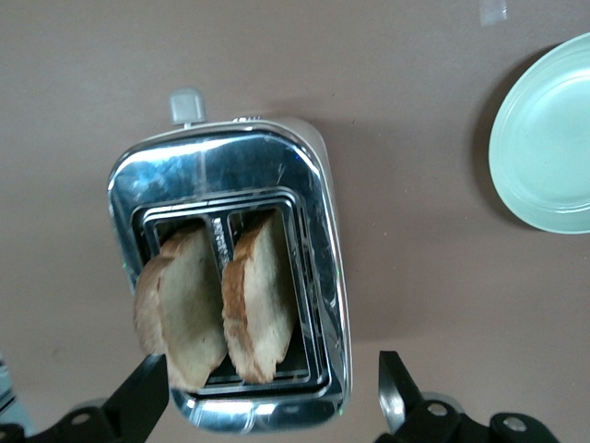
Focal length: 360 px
To bring the tool in line with the mint-green plate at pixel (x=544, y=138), nudge it right.
In this image, the toaster sits on the gripper's right.
Viewed through the wrist-mounted camera, the mint-green plate is displaced vertically from the gripper's boresight by 134 millimetres up.
